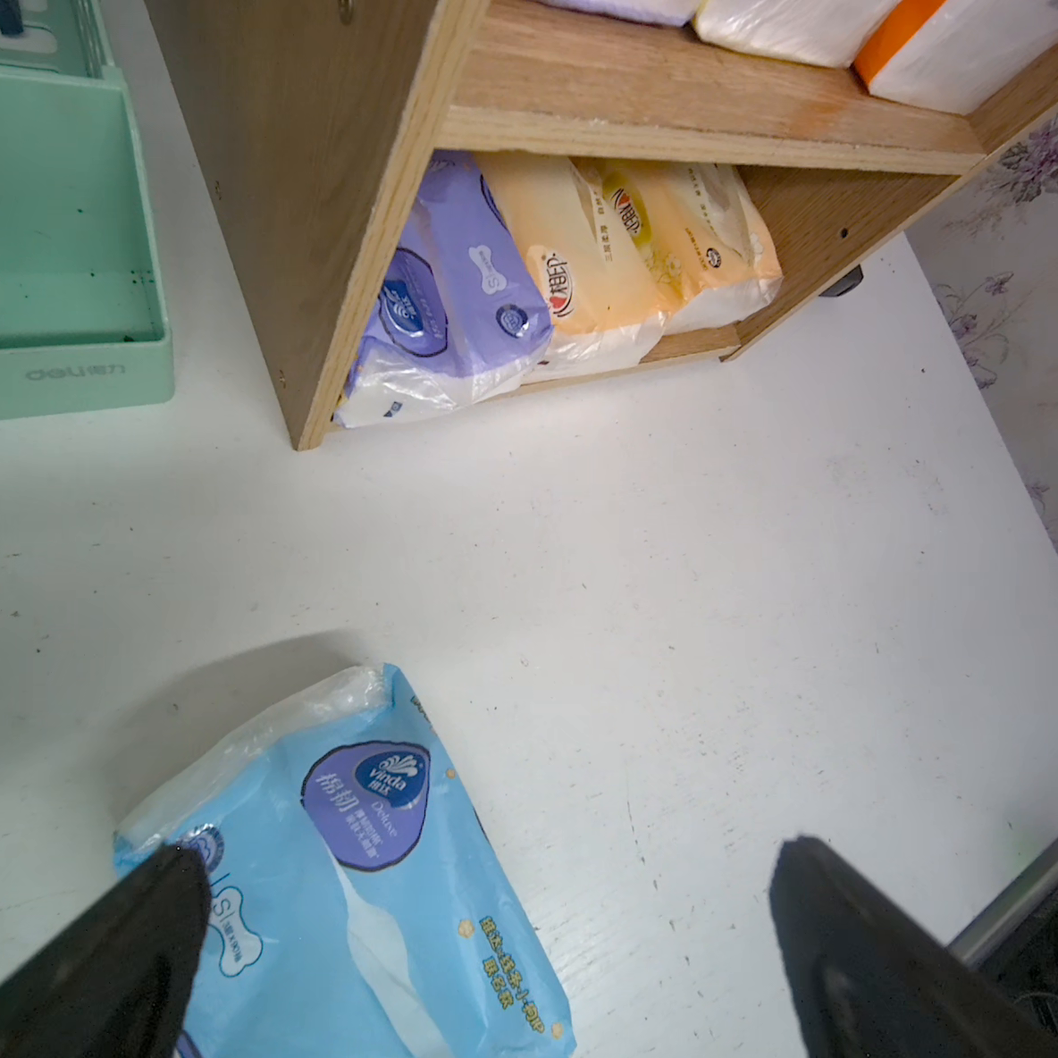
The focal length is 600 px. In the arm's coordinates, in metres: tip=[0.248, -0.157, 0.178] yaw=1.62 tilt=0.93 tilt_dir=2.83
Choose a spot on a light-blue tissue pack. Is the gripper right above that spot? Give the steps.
Light-blue tissue pack: pixel (371, 954)
Spot straight below the gripper: (341, 826)
Error right in the picture ≈ 0.012 m
Error up in the picture ≈ -0.034 m
Picture right, in the arm's axes = (cos(yaw), sin(yaw)) = (cos(1.62), sin(1.62)) = (-0.049, 0.999)
Picture up, in the arm's axes = (-sin(yaw), cos(yaw)) = (-0.999, -0.049)
Move = error right · picture right + error up · picture up = 0.012 · (-0.049, 0.999) + (-0.034) · (-0.999, -0.049) = (0.033, 0.014) m
New position = tip + move = (0.248, -0.157) + (0.033, 0.014) = (0.281, -0.143) m
Distance to move = √(0.033² + 0.014²) = 0.036 m
Lined up (within 0.02 m)? 0.036 ≥ 0.02, so no
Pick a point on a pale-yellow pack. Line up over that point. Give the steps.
Pale-yellow pack: pixel (561, 221)
Spot straight below the gripper: (341, 826)
Error right in the picture ≈ 0.079 m
Error up in the picture ≈ 0.252 m
Picture right, in the arm's axes = (cos(yaw), sin(yaw)) = (cos(1.62), sin(1.62)) = (-0.049, 0.999)
Picture up, in the arm's axes = (-sin(yaw), cos(yaw)) = (-0.999, -0.049)
Move = error right · picture right + error up · picture up = 0.079 · (-0.049, 0.999) + 0.252 · (-0.999, -0.049) = (-0.256, 0.067) m
New position = tip + move = (0.248, -0.157) + (-0.256, 0.067) = (-0.008, -0.090) m
Distance to move = √((-0.256)² + 0.067²) = 0.265 m
Lined up before the move (within 0.02 m)? 0.265 ≥ 0.02, so no
